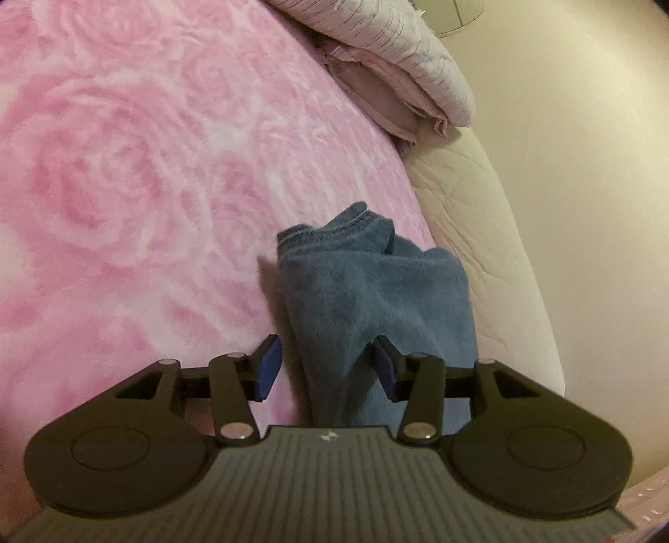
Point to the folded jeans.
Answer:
(376,301)

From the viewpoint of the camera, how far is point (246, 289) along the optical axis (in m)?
0.16

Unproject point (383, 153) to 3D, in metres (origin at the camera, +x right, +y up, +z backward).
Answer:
(0.115, 0.252, -0.648)

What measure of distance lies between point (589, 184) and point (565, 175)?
99mm

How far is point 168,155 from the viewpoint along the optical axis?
0.14 meters

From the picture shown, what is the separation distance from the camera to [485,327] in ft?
2.31

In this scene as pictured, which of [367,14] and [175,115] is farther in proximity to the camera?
[367,14]

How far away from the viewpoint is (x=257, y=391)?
0.296ft

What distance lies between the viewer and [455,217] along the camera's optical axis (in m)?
0.77

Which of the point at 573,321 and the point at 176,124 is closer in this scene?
the point at 176,124

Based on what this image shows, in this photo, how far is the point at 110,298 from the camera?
0.295 feet

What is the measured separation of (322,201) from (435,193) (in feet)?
2.01

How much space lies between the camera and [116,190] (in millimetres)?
106

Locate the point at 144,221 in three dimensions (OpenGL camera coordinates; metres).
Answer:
(-0.080, 0.020, -0.115)

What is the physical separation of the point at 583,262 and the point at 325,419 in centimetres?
103.2

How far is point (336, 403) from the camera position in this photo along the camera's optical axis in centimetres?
13.7

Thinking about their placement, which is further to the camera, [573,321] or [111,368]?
[573,321]

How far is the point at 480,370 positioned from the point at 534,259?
38.27 inches

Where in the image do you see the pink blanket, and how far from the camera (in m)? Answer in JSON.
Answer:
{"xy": [126, 188], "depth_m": 0.111}
